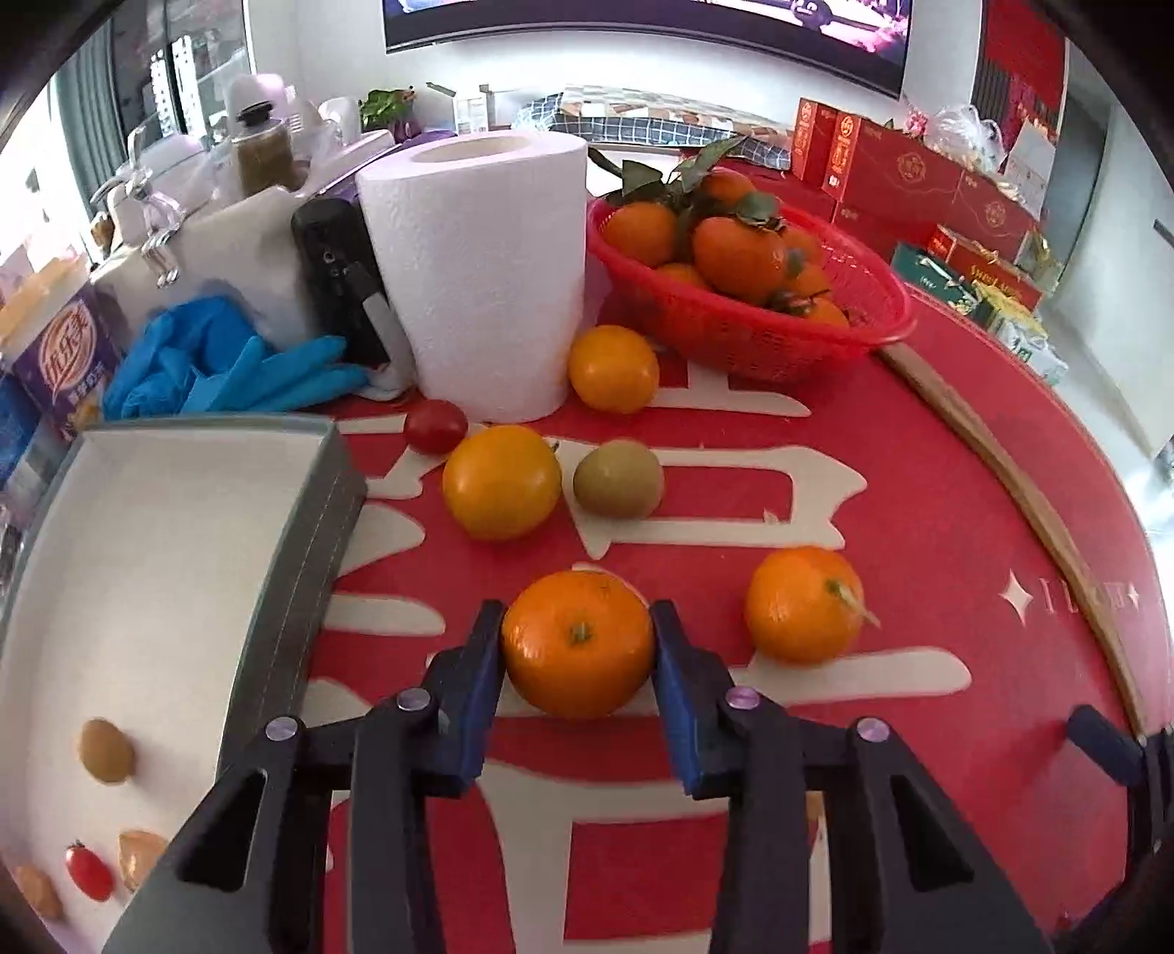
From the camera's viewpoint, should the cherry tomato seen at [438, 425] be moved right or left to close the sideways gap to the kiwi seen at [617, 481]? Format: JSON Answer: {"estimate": "right"}
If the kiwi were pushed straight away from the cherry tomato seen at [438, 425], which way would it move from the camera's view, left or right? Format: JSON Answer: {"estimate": "right"}
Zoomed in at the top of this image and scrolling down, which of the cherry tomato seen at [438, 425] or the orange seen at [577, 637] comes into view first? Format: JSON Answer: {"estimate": "the cherry tomato"}
